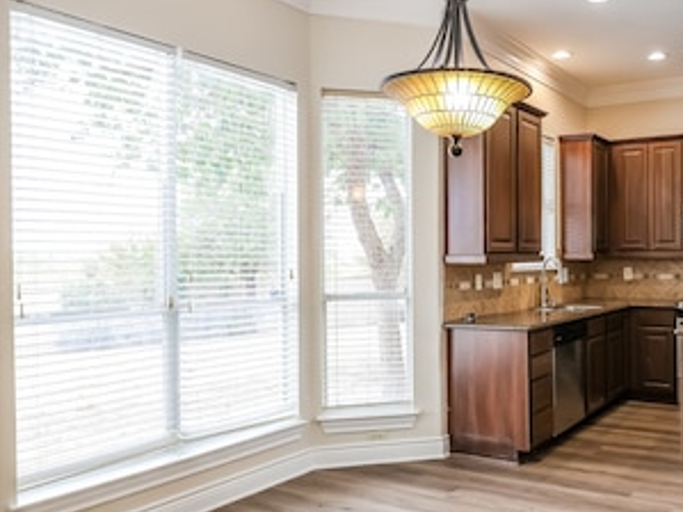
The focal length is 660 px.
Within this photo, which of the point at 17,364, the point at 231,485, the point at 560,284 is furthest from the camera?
the point at 560,284

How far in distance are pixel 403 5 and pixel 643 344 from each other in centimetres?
379

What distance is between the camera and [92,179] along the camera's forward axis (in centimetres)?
345

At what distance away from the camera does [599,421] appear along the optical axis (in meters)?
5.28

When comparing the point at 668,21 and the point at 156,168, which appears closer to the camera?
the point at 156,168

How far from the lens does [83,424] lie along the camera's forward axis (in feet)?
11.3

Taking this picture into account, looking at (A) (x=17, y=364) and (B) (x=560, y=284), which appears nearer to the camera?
(A) (x=17, y=364)

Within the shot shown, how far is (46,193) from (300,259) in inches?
59.7

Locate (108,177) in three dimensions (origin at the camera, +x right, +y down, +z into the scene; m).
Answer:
(-1.06, -0.38, 3.50)

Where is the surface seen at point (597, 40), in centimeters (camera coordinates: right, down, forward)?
(208, -176, 504)

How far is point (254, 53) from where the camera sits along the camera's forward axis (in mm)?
4145

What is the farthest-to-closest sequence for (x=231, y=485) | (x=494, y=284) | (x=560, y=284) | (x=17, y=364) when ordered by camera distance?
(x=560, y=284)
(x=494, y=284)
(x=231, y=485)
(x=17, y=364)

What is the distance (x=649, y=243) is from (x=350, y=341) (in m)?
3.36

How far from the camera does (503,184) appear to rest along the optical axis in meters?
4.70

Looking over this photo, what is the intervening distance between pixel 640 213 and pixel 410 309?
3.00 m

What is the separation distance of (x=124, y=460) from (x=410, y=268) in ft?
6.54

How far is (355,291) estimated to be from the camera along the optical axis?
14.8 feet

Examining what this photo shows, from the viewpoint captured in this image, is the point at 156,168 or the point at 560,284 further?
the point at 560,284

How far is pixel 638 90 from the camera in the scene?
6.26m

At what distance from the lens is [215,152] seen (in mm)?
3963

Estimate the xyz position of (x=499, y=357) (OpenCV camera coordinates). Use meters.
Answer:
(1.08, 0.69, 4.38)

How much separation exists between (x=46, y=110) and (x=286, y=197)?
4.65 ft

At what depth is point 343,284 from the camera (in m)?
4.49
